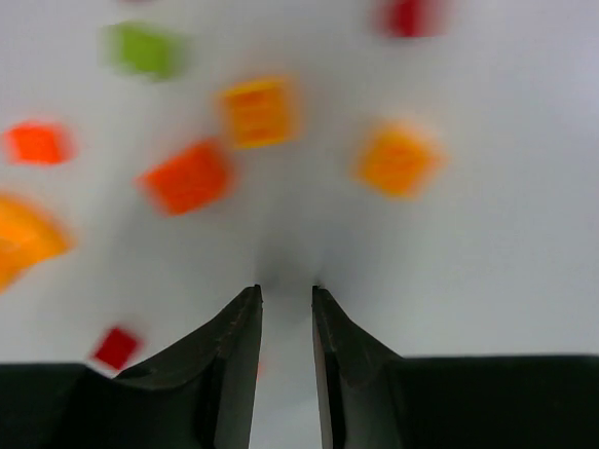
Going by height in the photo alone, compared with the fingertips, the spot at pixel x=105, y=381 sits lower.
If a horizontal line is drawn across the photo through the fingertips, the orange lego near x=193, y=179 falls above it.
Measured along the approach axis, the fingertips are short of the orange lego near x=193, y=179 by 1.1 centimetres.
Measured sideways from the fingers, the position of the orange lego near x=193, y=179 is 2.6 centimetres left.
